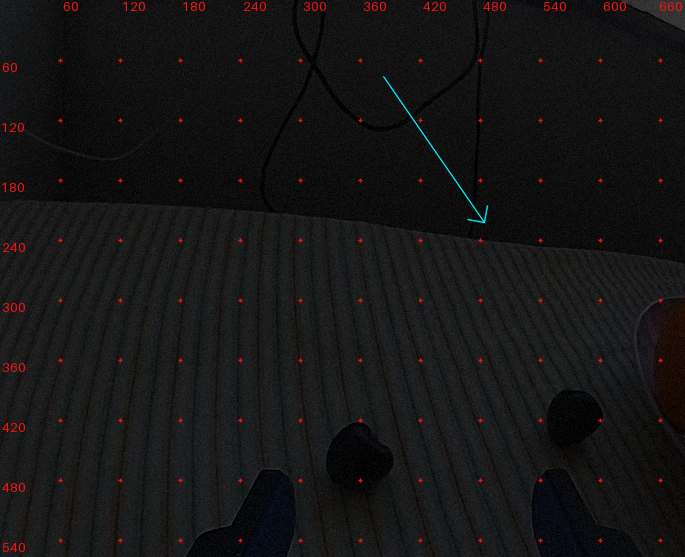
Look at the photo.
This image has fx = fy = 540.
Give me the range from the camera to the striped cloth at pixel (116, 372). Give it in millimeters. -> Depth: 220 mm.
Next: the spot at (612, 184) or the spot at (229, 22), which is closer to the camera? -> Closer: the spot at (229, 22)
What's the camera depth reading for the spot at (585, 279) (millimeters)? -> Maybe 347 mm.
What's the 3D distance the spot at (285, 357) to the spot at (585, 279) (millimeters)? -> Looks like 221 mm.
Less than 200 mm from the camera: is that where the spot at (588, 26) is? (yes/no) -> No.
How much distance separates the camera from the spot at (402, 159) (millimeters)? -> The depth is 532 mm.
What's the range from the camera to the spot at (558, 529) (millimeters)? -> The spot at (558, 529) sits about 86 mm away.
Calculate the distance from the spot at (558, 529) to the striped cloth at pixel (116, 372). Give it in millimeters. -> Roughly 193 mm.
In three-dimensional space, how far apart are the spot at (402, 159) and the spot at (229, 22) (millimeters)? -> Best guess: 216 mm.
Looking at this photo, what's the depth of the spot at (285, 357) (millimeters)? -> Estimated at 244 mm.
